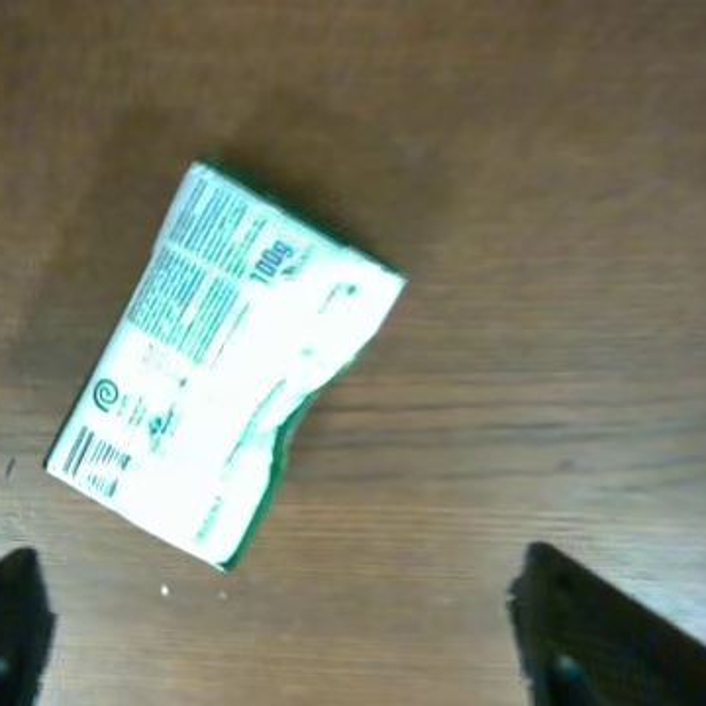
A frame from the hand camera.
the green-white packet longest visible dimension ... 8.4 cm
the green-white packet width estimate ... 4.8 cm
